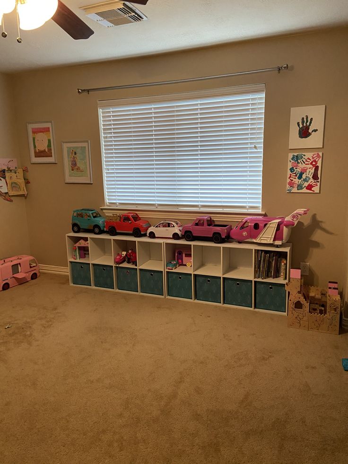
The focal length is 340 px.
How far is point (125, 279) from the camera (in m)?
3.633
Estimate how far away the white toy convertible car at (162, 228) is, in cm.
345.9
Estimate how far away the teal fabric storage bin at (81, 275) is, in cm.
385.0
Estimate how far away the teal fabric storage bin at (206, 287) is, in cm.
330.7
